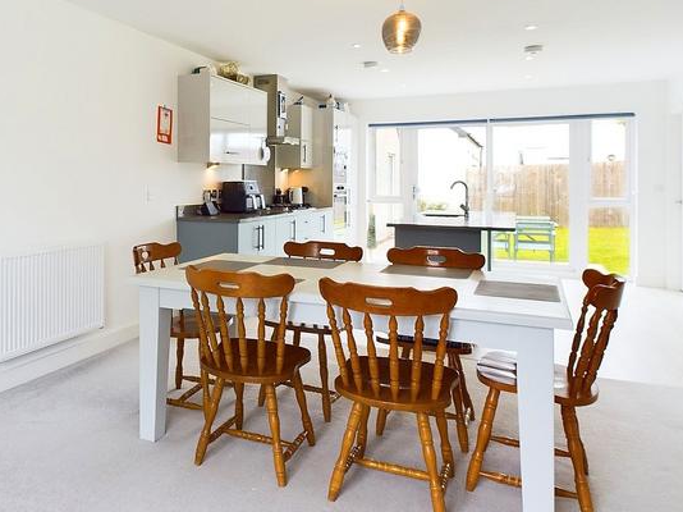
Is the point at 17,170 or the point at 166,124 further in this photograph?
the point at 166,124

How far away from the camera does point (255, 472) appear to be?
2.72 meters

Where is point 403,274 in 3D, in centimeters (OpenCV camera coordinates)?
(28, 7, 312)

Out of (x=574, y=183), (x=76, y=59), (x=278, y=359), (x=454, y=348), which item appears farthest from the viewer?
(x=574, y=183)

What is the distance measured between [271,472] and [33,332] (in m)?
1.78

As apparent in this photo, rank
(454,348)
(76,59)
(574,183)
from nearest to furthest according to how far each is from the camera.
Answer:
1. (454,348)
2. (76,59)
3. (574,183)

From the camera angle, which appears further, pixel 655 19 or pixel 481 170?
pixel 481 170

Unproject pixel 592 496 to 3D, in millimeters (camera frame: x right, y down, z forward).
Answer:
(949, 915, 2810)

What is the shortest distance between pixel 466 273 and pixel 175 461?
165 centimetres

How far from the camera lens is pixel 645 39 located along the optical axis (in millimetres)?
5465

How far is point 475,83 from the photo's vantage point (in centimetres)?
767

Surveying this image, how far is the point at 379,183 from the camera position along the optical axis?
9.31 m

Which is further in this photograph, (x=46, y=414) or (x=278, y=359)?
(x=46, y=414)

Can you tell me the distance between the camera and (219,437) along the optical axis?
9.70ft

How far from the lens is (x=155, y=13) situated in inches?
157

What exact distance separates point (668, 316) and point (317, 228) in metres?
3.47

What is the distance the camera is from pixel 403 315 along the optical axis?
7.36 ft

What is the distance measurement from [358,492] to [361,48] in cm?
394

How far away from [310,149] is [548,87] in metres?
3.15

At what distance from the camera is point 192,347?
14.6 ft

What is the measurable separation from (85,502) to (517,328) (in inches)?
68.8

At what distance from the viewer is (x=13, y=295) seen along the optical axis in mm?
3320

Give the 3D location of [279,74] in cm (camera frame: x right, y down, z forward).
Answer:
(-68, -201, 648)
